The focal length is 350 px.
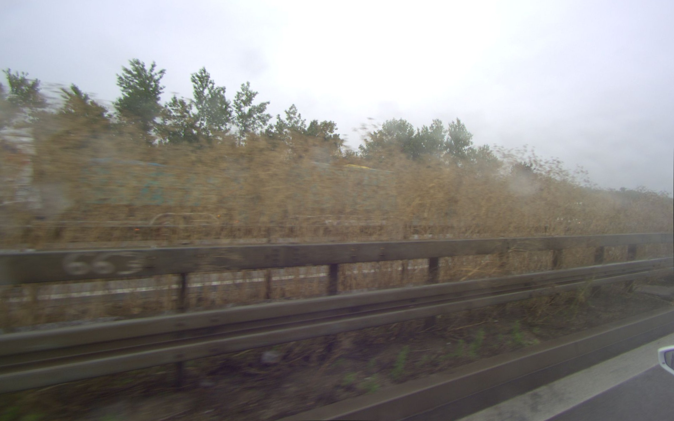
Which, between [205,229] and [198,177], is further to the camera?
[198,177]

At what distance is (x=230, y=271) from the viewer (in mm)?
2584

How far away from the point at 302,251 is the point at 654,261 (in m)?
6.35

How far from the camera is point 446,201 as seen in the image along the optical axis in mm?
4289

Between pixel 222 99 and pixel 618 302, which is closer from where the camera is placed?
pixel 222 99

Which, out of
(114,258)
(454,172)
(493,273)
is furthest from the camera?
(454,172)

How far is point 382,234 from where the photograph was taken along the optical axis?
14.1 feet

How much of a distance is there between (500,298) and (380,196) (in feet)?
6.06

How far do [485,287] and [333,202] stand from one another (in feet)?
6.32

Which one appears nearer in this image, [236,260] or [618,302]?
[236,260]

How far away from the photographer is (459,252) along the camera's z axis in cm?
396

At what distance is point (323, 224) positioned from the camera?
11.5ft

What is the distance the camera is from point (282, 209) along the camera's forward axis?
3.13 metres

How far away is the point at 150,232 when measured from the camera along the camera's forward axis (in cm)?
279

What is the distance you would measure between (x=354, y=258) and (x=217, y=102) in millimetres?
1971

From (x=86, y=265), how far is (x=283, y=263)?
1.37 metres

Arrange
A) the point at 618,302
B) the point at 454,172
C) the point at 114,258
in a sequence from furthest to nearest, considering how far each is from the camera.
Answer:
the point at 618,302 → the point at 454,172 → the point at 114,258

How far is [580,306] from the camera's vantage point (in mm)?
4642

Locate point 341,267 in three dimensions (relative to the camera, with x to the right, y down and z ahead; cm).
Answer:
(2, 56, 366)

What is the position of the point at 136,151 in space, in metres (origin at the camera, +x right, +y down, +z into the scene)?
(-1.83, -0.53, 3.12)

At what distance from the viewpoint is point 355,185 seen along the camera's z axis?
12.2 feet

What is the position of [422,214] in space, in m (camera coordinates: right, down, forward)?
(1.11, 0.03, 4.66)

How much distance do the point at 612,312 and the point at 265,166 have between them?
5.15m
